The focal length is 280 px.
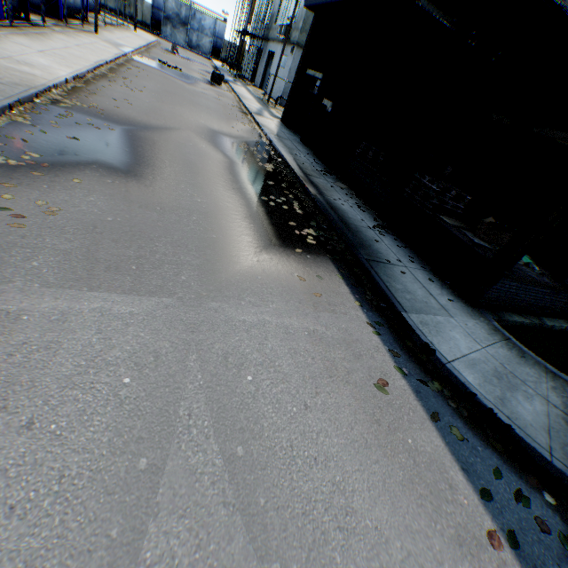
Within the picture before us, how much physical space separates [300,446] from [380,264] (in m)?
4.92

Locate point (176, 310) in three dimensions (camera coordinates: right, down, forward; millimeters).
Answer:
(-1399, 340, 3684)

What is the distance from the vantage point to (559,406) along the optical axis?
4.84 meters

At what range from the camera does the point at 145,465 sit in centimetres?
231

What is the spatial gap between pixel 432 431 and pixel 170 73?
25278 mm

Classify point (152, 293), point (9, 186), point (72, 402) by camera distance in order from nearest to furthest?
point (72, 402)
point (152, 293)
point (9, 186)

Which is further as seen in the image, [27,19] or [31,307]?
[27,19]

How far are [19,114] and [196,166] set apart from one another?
3828mm

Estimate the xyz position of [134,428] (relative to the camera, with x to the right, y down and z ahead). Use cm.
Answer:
(-131, 126, 249)

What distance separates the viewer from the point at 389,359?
447 cm

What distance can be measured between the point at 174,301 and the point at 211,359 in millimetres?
1022

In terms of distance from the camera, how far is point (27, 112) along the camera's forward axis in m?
6.59

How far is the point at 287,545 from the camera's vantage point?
2.25 metres

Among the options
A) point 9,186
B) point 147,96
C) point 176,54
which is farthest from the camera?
point 176,54

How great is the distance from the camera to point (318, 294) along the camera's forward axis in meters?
5.16

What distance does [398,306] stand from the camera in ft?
18.0

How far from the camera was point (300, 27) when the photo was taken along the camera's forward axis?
2467 centimetres

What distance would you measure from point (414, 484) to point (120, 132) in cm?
980

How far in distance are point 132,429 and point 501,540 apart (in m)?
3.83

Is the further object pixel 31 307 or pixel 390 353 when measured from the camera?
pixel 390 353

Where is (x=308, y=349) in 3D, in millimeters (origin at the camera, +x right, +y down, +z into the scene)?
(344, 921, 4008)

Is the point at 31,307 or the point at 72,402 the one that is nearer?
the point at 72,402

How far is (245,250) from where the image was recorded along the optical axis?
17.8ft
